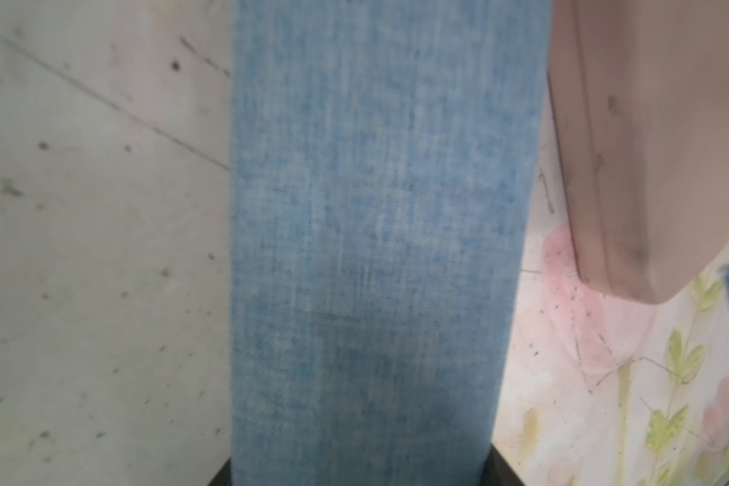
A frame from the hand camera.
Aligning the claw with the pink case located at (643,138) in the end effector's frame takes 0.088 m to the right and 0.077 m up.
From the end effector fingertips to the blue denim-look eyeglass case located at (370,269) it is 0.064 m.
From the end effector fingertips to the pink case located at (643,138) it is 0.126 m.
